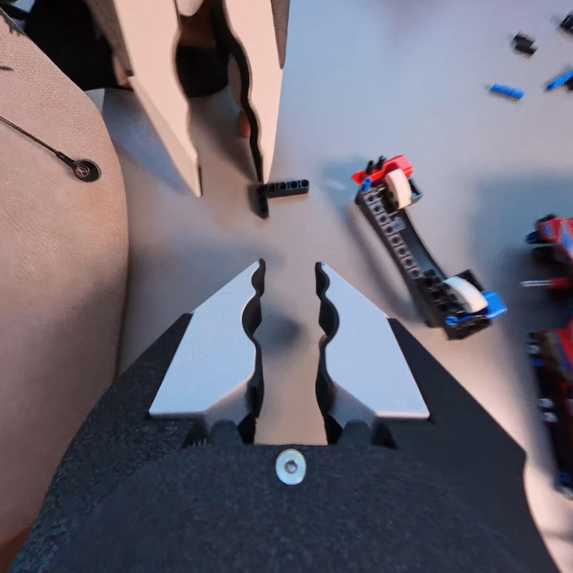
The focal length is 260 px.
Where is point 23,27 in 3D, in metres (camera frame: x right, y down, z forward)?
(-0.213, -0.209, 0.213)

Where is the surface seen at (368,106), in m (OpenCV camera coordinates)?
(0.067, -0.147, 0.209)

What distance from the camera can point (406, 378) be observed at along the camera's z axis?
0.230 ft

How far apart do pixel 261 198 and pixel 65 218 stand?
0.371 ft

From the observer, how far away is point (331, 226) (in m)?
0.187

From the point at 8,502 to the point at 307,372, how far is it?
0.510ft

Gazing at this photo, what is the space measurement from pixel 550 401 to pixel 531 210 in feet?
0.432

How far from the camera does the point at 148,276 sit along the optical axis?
18.3 cm

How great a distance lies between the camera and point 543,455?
0.150m

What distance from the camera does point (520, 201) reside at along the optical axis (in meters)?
0.187

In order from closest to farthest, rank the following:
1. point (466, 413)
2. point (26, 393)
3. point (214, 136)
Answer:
point (466, 413) < point (26, 393) < point (214, 136)

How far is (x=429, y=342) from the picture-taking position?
16.7 centimetres

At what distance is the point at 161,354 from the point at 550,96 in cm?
33.5

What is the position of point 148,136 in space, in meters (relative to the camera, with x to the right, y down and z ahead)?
(-0.111, -0.120, 0.208)

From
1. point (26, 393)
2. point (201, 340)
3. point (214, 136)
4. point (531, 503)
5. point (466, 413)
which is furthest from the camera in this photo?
point (214, 136)

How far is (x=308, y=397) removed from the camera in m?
0.163

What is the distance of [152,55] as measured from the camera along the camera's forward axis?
127 mm

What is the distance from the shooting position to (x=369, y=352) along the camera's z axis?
0.078 meters

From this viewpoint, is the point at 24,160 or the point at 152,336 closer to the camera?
the point at 24,160

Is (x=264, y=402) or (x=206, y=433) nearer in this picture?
(x=206, y=433)

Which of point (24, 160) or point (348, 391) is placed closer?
point (348, 391)

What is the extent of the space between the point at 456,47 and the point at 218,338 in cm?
31.1

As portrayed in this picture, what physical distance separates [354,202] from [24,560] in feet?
0.678
